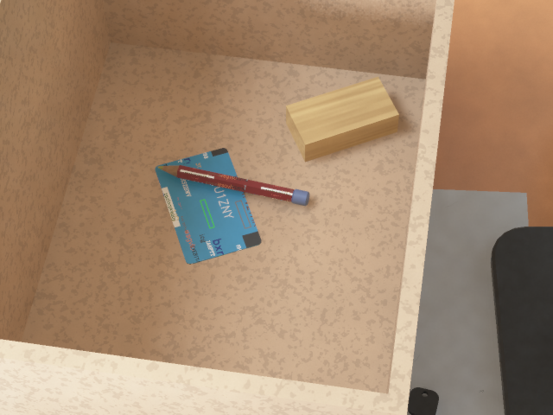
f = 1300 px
The estimated depth of the pencil seen at (238, 184) from the camera is 90.9 centimetres.
The Euclidean distance from the surface at (226, 271) to the card seen at (207, 210) measures 5.1 centimetres.
The block seen at (341, 118) has a depth from the camera of 92.5 centimetres.
The distance between the lens and the card seen at (207, 210) is 90.8 centimetres.
